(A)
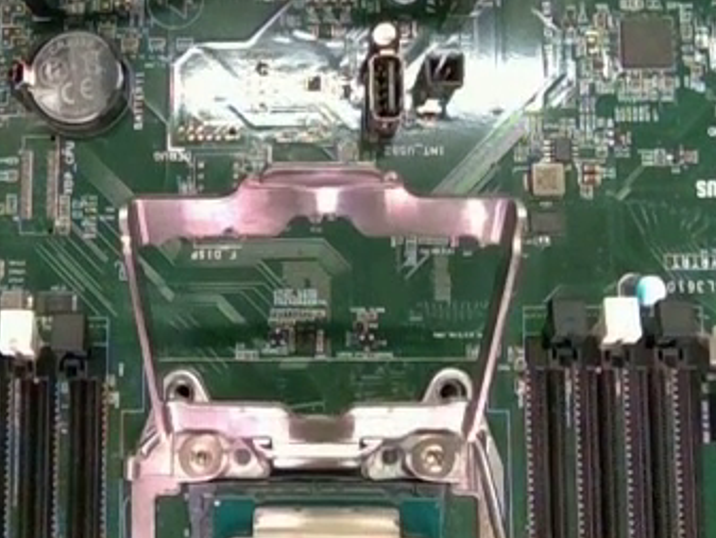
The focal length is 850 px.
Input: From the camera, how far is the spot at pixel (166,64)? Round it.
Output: It's roughly 18cm from the lens.
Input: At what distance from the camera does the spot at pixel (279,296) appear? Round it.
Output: Close to 18cm.
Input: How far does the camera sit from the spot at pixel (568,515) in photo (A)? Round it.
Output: The camera is 17cm from the spot at pixel (568,515) in photo (A).
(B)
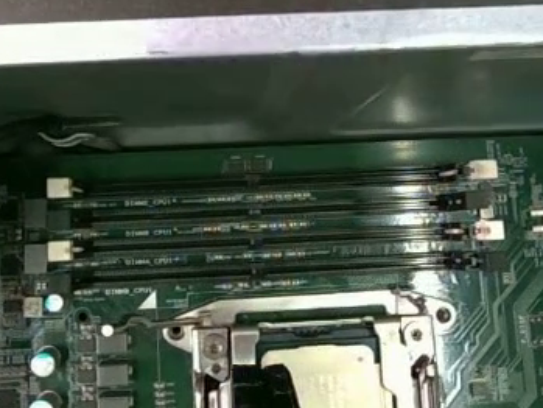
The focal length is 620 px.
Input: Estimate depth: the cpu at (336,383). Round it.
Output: 21cm from the camera.
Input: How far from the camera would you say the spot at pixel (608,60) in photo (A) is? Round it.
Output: That's 19cm.
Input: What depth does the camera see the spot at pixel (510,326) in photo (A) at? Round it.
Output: Maybe 18cm.
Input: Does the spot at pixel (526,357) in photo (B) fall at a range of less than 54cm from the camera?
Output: Yes.
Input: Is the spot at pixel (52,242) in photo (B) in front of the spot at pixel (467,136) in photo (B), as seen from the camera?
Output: Yes.
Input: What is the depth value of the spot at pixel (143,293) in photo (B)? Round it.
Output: Approximately 21cm.
